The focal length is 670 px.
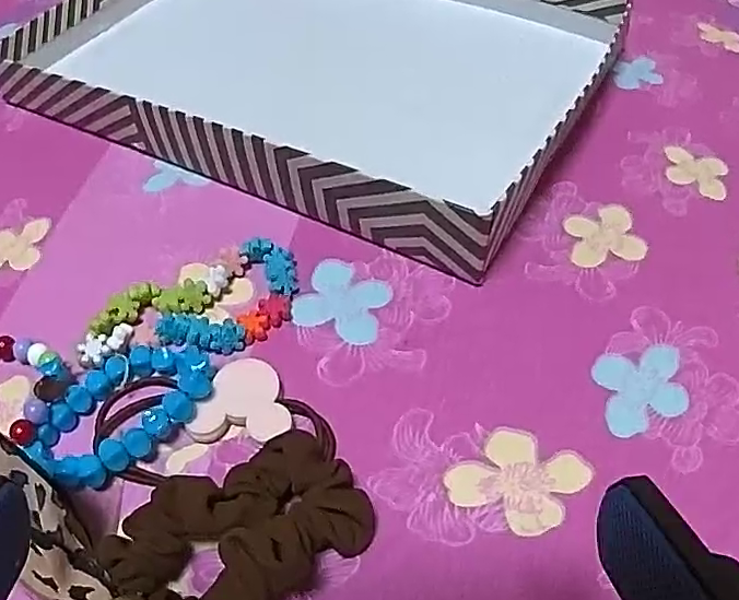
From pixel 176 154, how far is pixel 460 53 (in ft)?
0.58

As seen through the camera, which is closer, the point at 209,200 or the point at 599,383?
the point at 599,383

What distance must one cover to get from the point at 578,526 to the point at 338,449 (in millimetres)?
82

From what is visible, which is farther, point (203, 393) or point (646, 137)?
point (646, 137)

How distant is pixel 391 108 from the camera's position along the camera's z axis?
34.0cm

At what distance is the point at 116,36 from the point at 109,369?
0.953 ft

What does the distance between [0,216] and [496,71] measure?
0.914 feet

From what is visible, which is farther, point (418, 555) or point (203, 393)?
point (203, 393)

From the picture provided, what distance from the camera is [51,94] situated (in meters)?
0.33

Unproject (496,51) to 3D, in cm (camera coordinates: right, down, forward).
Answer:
(7.7, -14.5, 37.5)

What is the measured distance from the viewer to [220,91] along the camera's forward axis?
36.0cm

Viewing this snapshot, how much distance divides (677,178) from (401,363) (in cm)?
17.2

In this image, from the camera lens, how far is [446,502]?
203 mm

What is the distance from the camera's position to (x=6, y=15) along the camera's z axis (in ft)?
1.58

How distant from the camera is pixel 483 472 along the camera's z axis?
209 millimetres

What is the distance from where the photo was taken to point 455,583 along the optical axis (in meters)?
0.19

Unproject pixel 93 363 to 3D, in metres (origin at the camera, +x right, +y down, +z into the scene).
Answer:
(-0.101, 0.024, 0.233)

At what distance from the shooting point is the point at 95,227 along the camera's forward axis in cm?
29.1

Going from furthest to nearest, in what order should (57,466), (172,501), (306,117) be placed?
(306,117) → (57,466) → (172,501)

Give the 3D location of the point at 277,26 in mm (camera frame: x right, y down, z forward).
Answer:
(-57, -176, 406)

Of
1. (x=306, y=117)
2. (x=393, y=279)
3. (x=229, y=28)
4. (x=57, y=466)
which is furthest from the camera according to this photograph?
(x=229, y=28)

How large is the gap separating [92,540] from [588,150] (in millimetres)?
276

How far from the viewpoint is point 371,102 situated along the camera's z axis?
0.34m
